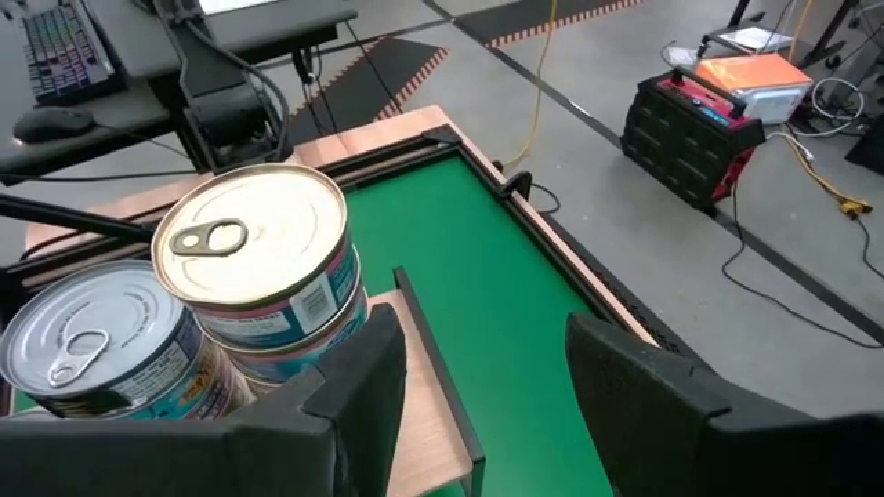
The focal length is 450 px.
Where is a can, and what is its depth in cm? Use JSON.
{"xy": [253, 253], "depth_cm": 19.8}
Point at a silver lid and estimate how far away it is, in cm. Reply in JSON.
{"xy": [100, 319], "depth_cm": 24.0}
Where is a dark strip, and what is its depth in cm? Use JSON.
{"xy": [550, 91], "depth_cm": 276.1}
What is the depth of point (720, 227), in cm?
201.2
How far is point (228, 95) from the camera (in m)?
0.436
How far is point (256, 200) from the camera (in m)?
0.217
